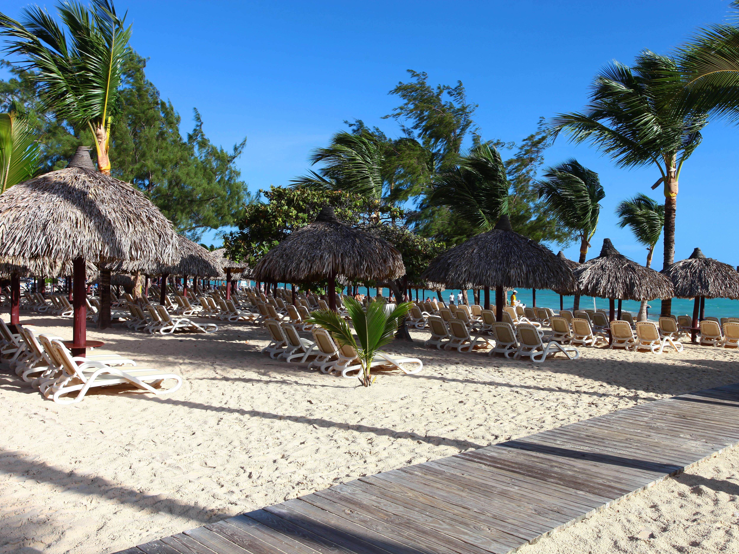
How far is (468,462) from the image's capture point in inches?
148

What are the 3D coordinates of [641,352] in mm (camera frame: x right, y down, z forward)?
(5890, 1633, 11322)

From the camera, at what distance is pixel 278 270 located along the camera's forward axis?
33.7 feet

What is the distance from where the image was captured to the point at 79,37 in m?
10.3

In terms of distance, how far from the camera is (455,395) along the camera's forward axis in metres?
6.56

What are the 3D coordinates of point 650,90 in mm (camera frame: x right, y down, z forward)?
(5001, -3320, 9312)

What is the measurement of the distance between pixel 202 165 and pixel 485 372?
859 inches

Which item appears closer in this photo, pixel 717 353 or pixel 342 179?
pixel 717 353

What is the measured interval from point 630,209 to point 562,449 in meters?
24.5

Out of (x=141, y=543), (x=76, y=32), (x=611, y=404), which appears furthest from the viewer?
(x=76, y=32)

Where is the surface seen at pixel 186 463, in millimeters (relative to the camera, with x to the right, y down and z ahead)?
(-1340, 1365, 3883)

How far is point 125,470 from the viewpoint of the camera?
3.69m

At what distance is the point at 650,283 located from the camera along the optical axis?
13.5m

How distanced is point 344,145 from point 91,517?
48.6 feet

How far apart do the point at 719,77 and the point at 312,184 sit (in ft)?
40.1

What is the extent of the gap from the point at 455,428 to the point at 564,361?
5.44m

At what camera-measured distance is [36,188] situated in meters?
7.09

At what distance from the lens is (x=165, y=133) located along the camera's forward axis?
24.5 metres

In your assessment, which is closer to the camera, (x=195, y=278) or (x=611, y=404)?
(x=611, y=404)

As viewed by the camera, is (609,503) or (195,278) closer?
(609,503)

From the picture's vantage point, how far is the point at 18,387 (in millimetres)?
6368

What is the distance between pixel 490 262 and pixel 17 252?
829 centimetres

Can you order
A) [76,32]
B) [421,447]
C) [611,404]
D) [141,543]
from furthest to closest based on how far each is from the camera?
[76,32], [611,404], [421,447], [141,543]
